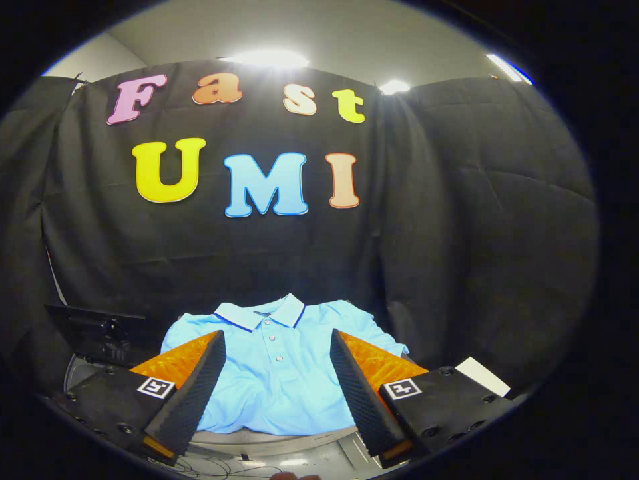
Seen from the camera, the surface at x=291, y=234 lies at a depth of 97.7cm.
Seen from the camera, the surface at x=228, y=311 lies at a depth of 35.5cm.
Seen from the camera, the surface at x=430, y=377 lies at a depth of 6.9cm.
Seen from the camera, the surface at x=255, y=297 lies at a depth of 96.8cm.
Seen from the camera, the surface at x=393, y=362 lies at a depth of 9.7cm.
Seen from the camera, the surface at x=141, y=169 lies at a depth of 64.4cm.
